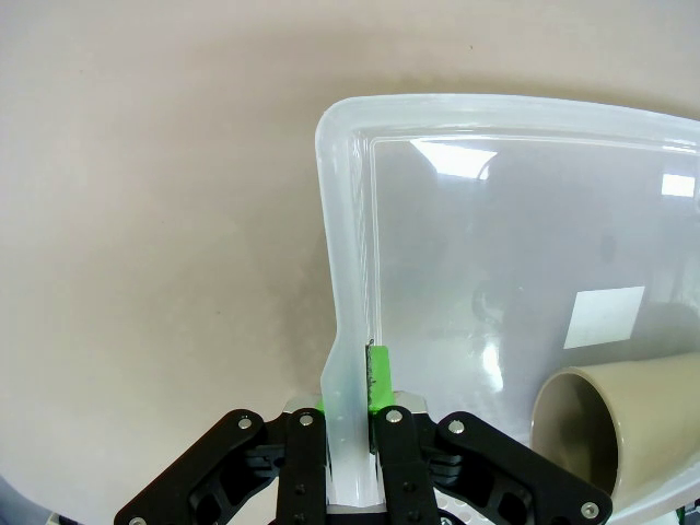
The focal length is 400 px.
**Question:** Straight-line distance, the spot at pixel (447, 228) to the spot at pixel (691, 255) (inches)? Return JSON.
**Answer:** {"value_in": 6.1}

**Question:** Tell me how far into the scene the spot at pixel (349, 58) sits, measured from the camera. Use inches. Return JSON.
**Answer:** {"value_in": 5.8}

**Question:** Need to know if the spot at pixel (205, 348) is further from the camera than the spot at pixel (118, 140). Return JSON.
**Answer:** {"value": true}

